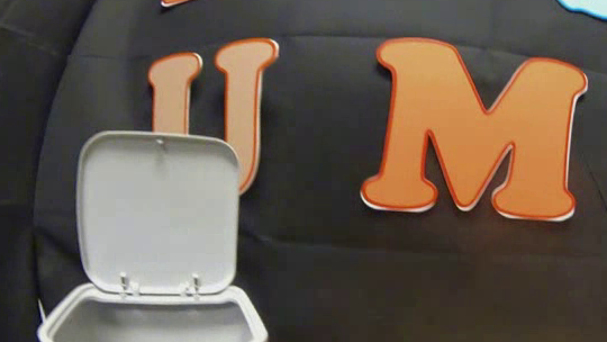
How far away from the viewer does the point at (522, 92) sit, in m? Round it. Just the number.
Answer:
0.52
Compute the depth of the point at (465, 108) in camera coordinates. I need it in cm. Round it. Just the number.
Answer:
55
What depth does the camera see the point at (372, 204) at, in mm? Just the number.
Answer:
603
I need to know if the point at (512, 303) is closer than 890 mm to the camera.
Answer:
yep
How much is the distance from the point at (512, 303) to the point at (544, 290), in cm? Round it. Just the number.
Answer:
7
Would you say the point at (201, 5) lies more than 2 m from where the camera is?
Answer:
nope
